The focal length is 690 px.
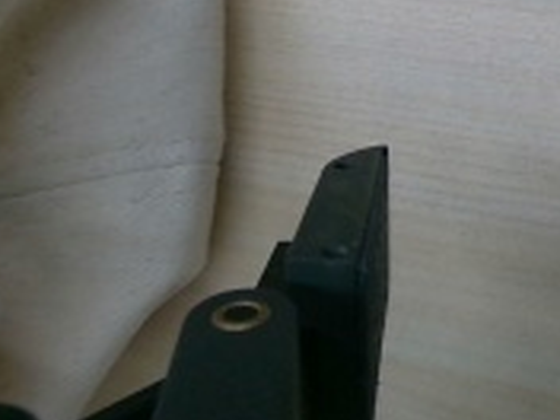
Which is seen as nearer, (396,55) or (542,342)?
(542,342)

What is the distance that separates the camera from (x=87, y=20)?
0.478 feet

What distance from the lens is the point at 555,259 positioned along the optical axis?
129 millimetres

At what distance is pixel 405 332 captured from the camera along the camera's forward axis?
13.9 cm

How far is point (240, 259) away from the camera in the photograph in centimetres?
15.5

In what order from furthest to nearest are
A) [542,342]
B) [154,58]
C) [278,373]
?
[154,58], [542,342], [278,373]

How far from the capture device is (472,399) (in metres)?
0.13

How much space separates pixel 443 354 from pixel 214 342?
77 mm

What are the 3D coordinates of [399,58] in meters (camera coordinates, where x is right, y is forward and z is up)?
(0.026, 0.150, 0.033)

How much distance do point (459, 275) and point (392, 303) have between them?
15 mm

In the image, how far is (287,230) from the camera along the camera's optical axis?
0.15 meters

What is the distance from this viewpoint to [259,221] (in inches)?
6.15

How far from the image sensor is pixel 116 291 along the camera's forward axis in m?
0.14

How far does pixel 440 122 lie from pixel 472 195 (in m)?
0.02

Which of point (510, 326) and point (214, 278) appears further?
point (214, 278)

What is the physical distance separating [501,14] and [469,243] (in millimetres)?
51

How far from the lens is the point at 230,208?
159 millimetres

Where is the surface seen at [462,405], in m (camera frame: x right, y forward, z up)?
(0.035, 0.131, -0.038)

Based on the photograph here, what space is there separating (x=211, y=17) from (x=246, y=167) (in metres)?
0.03

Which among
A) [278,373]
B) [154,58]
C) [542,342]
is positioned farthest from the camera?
[154,58]

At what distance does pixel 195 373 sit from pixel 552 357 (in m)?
0.09

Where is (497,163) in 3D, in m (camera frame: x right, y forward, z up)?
(0.045, 0.137, 0.009)
